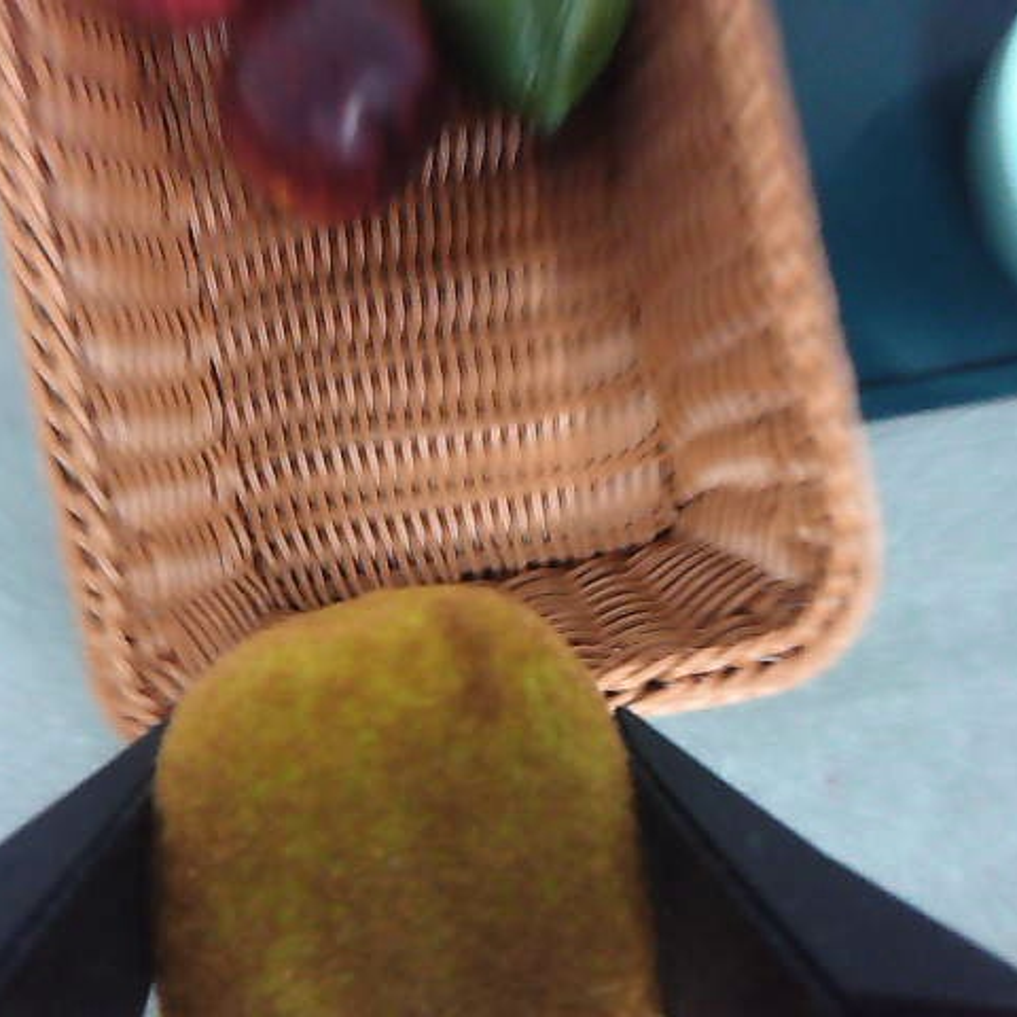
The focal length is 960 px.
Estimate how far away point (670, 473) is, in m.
0.283
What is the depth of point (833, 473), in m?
0.226
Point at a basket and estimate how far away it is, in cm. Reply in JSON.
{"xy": [560, 382], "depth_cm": 28.8}
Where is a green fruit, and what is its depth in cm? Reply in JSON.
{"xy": [399, 837], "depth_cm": 9.0}
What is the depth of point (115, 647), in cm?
24.1
